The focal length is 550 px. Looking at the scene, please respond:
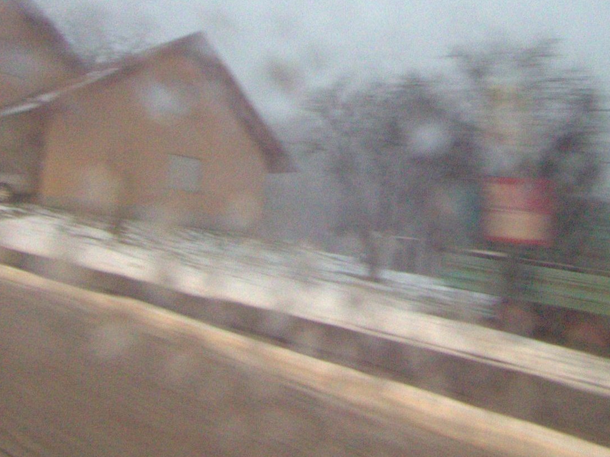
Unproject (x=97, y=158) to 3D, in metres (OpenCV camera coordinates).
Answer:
(-6.73, -2.25, 19.02)

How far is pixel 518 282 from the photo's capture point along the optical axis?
19.5ft

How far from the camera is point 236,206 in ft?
74.9

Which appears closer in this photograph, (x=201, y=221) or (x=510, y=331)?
(x=510, y=331)

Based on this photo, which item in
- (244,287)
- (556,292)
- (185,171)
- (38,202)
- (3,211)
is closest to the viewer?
(556,292)

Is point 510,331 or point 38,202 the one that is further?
point 38,202

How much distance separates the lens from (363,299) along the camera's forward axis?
908 cm

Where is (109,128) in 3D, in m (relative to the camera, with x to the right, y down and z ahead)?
(-6.44, -3.24, 19.23)

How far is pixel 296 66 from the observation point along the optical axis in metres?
1.14

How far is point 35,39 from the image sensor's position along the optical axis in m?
23.3

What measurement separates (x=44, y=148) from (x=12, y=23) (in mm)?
7921

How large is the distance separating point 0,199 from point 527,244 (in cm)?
1656

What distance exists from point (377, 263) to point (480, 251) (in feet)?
26.3

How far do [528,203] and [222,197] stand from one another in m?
17.3

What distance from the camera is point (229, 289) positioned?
8280mm

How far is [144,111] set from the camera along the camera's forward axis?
20.0 metres

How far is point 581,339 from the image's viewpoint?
7048 mm

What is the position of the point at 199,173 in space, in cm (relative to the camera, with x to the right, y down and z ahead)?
(-395, -204, 2168)

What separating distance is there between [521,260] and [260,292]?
3.85 m

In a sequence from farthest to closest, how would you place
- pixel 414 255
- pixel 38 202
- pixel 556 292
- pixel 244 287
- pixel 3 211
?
1. pixel 38 202
2. pixel 3 211
3. pixel 414 255
4. pixel 244 287
5. pixel 556 292

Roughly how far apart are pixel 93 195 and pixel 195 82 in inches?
219

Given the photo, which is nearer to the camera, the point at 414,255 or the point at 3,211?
the point at 414,255

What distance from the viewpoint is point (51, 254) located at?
9974mm
